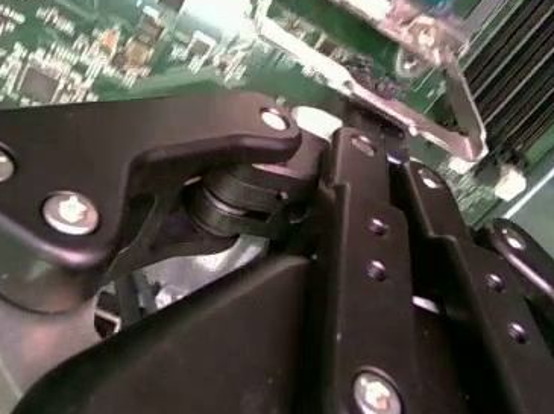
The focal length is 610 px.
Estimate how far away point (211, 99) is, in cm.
11.5
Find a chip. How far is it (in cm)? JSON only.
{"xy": [37, 88], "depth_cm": 20.3}
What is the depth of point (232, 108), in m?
0.112
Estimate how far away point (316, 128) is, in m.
0.136
